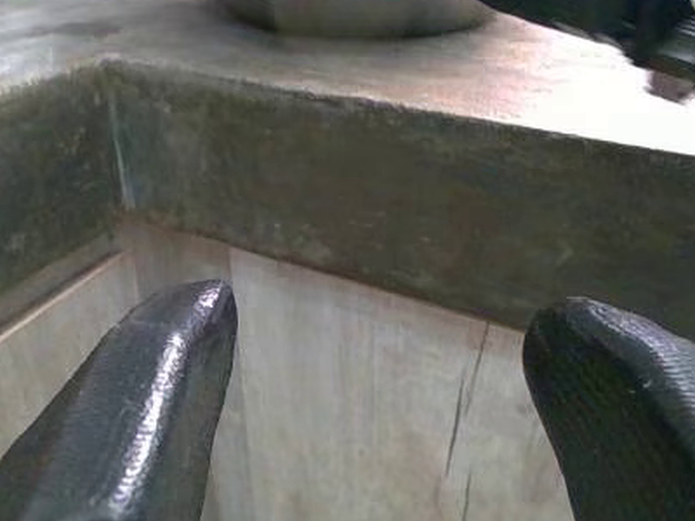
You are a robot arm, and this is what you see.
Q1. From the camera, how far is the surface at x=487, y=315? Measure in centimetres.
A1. 27.1 centimetres

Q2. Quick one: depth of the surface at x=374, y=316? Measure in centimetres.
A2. 32.7 centimetres

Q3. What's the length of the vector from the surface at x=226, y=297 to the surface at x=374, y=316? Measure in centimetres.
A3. 23.4 centimetres

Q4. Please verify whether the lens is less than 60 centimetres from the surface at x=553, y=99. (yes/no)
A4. yes

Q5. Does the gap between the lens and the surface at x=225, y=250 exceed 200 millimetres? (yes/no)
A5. yes

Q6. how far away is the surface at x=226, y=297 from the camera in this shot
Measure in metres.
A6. 0.095 metres

